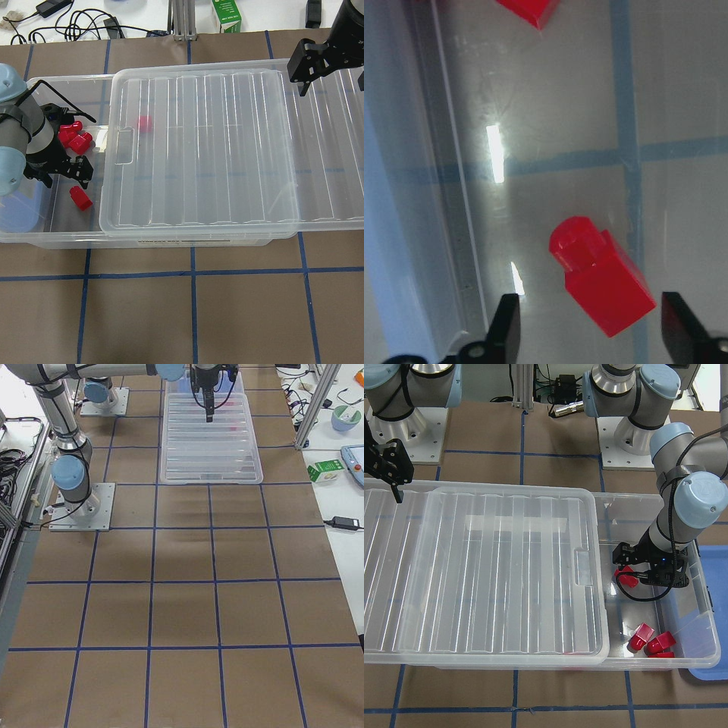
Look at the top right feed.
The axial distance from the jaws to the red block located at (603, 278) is 1.5 centimeters.
